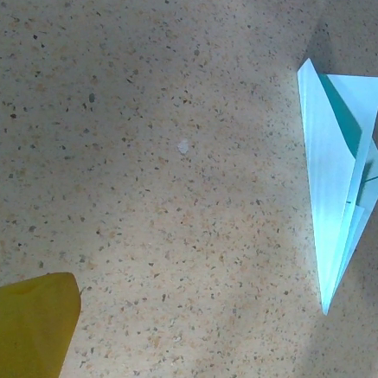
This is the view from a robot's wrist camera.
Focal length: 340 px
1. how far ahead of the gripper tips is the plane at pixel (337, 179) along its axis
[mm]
The approach depth from the fingertips to the plane at pixel (337, 179) is about 166 millimeters.
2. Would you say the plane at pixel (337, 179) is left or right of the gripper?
With respect to the fingers, the plane at pixel (337, 179) is located on the right.
